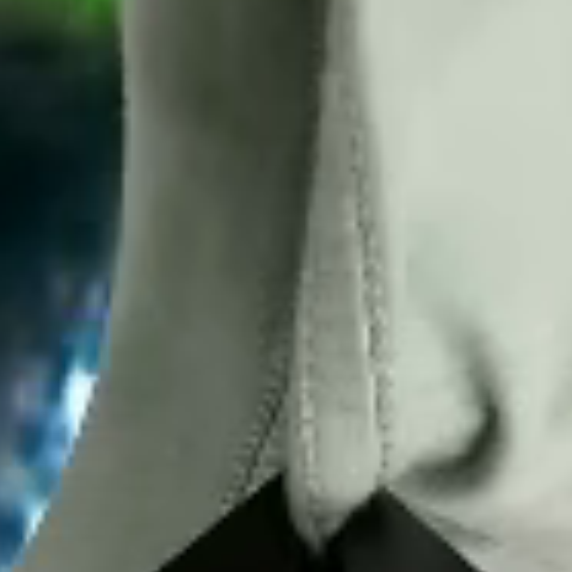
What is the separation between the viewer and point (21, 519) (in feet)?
0.806

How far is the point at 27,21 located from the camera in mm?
215

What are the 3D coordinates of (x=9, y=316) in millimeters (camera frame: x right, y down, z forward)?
(-43, 5, 232)

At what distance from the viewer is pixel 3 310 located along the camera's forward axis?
0.232 m

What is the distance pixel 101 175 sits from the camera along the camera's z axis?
0.223 meters

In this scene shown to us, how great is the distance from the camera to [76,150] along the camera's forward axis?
8.74 inches

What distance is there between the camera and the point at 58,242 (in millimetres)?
228

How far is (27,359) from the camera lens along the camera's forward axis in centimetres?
23.5

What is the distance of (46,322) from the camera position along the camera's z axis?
0.232 metres

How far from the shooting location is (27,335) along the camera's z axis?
0.233 m
